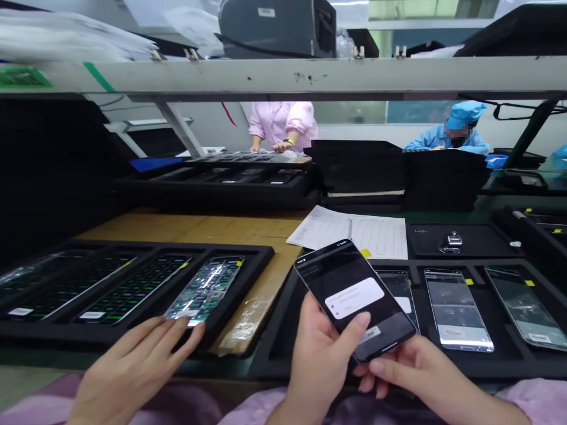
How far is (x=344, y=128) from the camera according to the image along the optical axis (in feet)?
4.67

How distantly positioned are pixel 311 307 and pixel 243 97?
111.1 cm

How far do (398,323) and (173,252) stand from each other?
0.52m

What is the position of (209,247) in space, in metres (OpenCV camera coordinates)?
(-0.155, 0.106, 0.534)

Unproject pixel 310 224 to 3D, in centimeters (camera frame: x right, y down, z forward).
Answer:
(7.3, 4.4, 55.3)

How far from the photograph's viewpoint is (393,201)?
21.31 inches

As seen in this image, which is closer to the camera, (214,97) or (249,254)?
(249,254)

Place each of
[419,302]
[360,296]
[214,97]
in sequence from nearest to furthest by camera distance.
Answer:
1. [360,296]
2. [419,302]
3. [214,97]

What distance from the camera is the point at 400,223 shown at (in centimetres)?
48.6

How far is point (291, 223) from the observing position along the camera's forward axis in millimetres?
592

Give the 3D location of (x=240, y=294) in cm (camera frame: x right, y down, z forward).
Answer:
(-6.8, 19.0, 38.5)

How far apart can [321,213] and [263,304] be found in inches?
13.55

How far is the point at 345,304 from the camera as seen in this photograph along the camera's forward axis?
0.20 meters

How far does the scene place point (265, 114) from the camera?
137.6 cm

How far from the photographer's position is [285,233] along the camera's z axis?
538 mm

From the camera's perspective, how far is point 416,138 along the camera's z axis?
1157 millimetres

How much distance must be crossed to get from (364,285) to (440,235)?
34.9 cm

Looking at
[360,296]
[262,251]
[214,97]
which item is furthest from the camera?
[214,97]

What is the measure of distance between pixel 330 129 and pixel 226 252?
1.47m

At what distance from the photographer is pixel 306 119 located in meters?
1.17

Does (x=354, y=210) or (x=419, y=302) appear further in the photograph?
(x=354, y=210)

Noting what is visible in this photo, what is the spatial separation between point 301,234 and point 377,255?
0.676 feet

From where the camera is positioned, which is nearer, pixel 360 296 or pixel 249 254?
pixel 360 296
